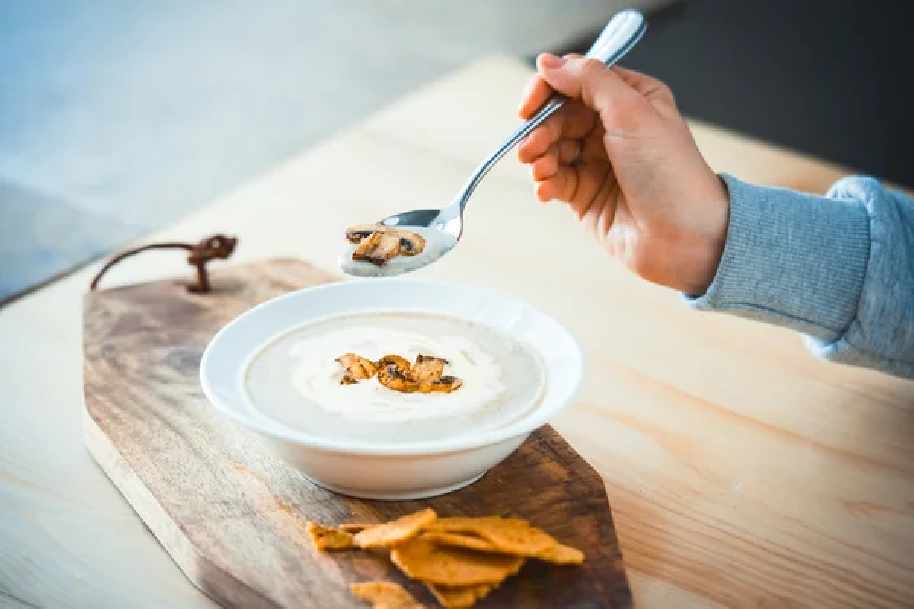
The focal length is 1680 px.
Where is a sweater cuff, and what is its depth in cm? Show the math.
Pixel: (791, 259)
Edge pixels: (724, 251), (866, 268)
Size in pixels = sqrt((866 - 724)^2 + (268 - 251)^2) = 143 px
Physical size: about 7.7 cm
Depth = focal length * physical size / size in pixels = 1680 * 7.7 / 143 = 90.5 cm
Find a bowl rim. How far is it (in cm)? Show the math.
Pixel: (396, 448)
Edge pixels: (201, 387), (579, 387)
Size in pixels = 579 - 201 = 378 px
Physical size: about 16.5 cm
Depth = focal length * physical size / size in pixels = 1680 * 16.5 / 378 = 73.3 cm
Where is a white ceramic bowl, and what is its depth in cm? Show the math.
Pixel: (389, 459)
Edge pixels: (203, 385), (578, 385)
Size in pixels = 578 - 203 = 375 px
Physical size: about 17.5 cm
Depth = focal length * physical size / size in pixels = 1680 * 17.5 / 375 = 78.4 cm
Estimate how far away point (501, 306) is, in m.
0.870
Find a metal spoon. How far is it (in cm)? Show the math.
Pixel: (453, 213)
Edge pixels: (355, 274), (642, 15)
Size in pixels = sqrt((642 - 355)^2 + (274 - 15)^2) = 387 px
Physical size: about 21.0 cm
Depth = focal length * physical size / size in pixels = 1680 * 21.0 / 387 = 91.2 cm
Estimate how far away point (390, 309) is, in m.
0.881
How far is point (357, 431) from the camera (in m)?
0.764
